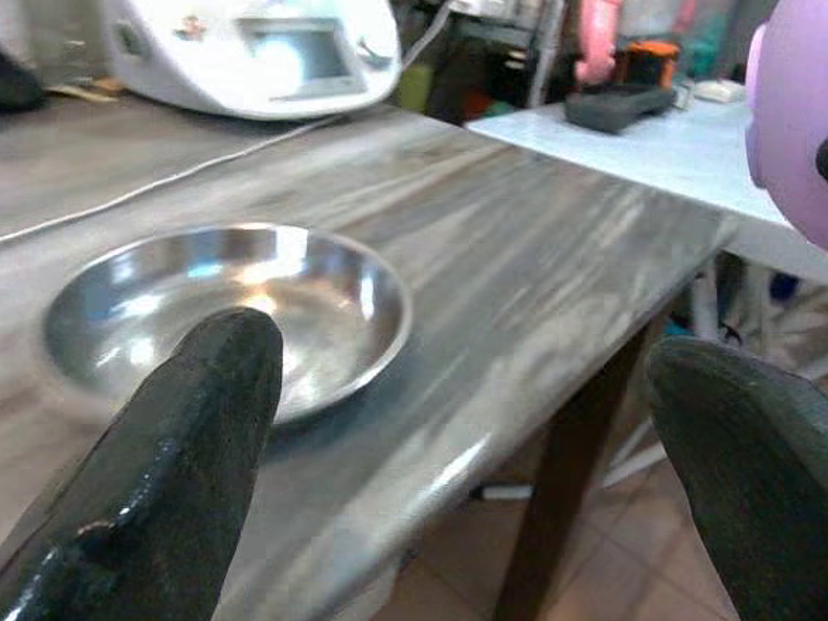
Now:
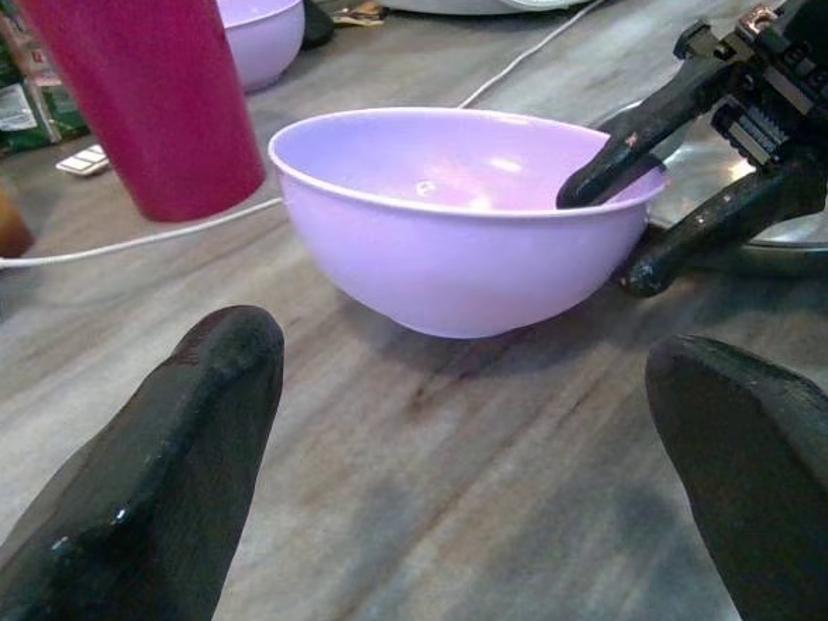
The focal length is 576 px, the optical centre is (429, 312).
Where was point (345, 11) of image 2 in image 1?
[81, 81]
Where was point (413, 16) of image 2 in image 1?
[149, 99]
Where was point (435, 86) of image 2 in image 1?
[106, 178]
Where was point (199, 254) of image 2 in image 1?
out of view
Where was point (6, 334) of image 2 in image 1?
out of view
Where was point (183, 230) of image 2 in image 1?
out of view
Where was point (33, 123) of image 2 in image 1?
out of view
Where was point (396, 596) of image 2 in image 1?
out of view
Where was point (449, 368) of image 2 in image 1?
out of view
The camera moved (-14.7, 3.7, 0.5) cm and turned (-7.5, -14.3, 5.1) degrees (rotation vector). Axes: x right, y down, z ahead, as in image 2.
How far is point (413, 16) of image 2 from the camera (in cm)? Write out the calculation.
Match in image 1: (149, 99)
Lens distortion: small
Without the rotation = (149, 99) rotated by (7.5, 14.3, -5.1) degrees = (281, 51)
Shift in x = 281 - 413 = -132 px
Pixels from centre = 281 - 429 = -148 px
Depth = (focal length × move right - pixels from centre × move ahead) / shift = (576 × (-14.7) - (-148) × 0.5) / (-132) = (-8467.2 - (-74)) / (-132) = -8393.2 / (-132) = 63.6 cm
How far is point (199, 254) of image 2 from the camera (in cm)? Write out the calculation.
Match in image 1: out of view, so can't triangulate
Depth ≈ 31.0 cm
